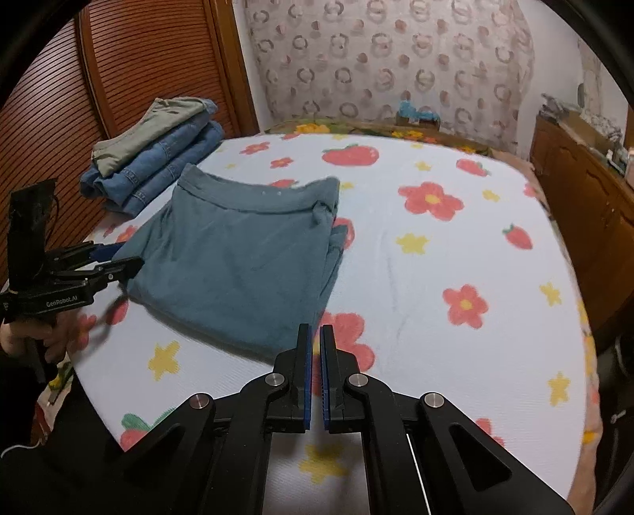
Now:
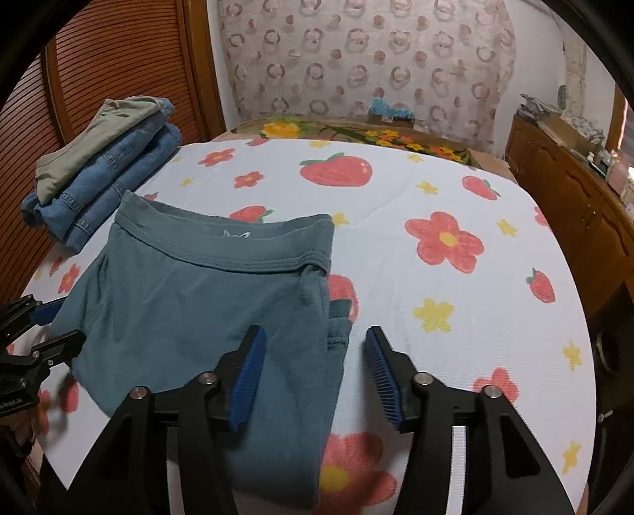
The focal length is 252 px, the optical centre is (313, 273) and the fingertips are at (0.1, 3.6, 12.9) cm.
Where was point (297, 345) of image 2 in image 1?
[307, 248]
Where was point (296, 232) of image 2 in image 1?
[312, 186]
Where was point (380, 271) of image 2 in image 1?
[374, 216]
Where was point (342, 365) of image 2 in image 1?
[337, 264]
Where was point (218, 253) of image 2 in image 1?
[257, 204]
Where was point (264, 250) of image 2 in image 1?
[289, 199]
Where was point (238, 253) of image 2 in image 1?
[272, 203]
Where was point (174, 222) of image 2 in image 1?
[224, 185]
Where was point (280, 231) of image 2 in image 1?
[302, 189]
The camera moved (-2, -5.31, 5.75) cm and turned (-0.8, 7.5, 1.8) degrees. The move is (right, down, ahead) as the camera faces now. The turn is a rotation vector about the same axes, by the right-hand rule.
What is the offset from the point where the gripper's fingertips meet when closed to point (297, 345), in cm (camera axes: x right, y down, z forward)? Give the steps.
In image 1: (307, 248)
Lens distortion: small
Without the rotation = (307, 248) rotated by (0.8, -7.5, -1.8) degrees = (273, 245)
Parallax in y = 245 − 345 = -100 px
Pixels from centre = 245 − 273 = -28 px
Depth = (focal length × move down − pixels from centre × move ahead) ÷ parallax = (252 × (-5.31) − (-28) × 5.75) ÷ (-100) = (-1338.12 − (-161)) ÷ (-100) = -1177.12 ÷ (-100) = 11.8 cm
Right of the camera = (x − centre x) × depth ÷ focal length = (297 − 313) × 11.8 ÷ 252 = -0.7 cm
Down from the camera = (y − centre y) × depth ÷ focal length = (345 − 273) × 11.8 ÷ 252 = 3.4 cm
From the fingertips = (right, down, depth) − fingertips = (-0.7, 3.4, 11.8) − (0.1, 3.6, 12.9) = (-0.8, -0.2, -1.1) cm
Is that point where the fingertips would close? yes
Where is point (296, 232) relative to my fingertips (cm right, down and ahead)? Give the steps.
In image 1: (312, 186)
Lens distortion: too large to triangulate
Estimated depth ≈ 17.3 cm
Right of the camera = (x − centre x) × depth ÷ focal length = (296 − 313) × 17.3 ÷ 252 = -1.2 cm
Down from the camera = (y − centre y) × depth ÷ focal length = (232 − 273) × 17.3 ÷ 252 = -2.8 cm
From the fingertips = (right, down, depth) − fingertips = (-1.2, -2.8, 17.3) − (0.1, 3.6, 12.9) = (-1.3, -6.4, 4.4) cm
Is that point where the fingertips would close? no
